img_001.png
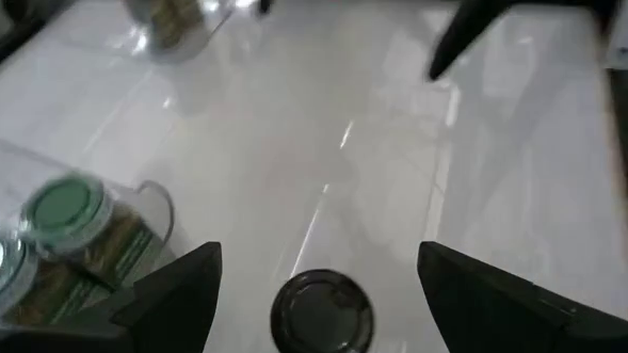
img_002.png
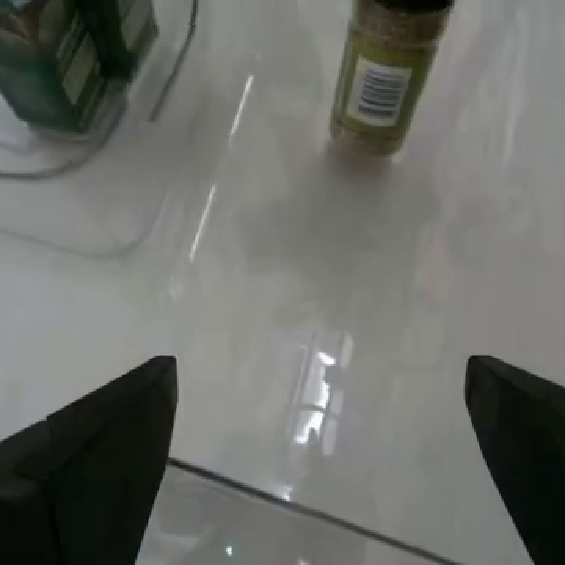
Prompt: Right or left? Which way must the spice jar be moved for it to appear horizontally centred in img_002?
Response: Left.

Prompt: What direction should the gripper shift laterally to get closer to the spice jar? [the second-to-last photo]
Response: Left.

